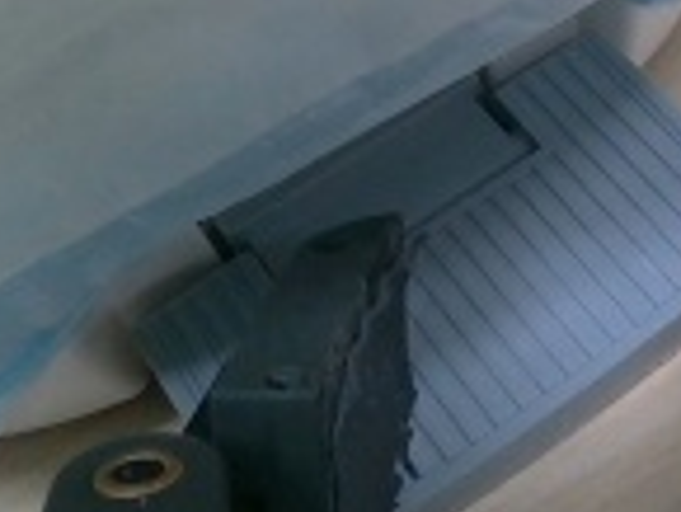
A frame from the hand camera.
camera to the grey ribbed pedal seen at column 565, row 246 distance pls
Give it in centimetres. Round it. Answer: 12 cm
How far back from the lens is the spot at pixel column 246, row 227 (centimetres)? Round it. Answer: 11 cm
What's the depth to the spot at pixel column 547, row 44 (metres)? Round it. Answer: 0.13 m
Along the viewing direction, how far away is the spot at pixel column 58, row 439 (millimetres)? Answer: 128 mm
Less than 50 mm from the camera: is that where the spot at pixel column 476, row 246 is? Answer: no
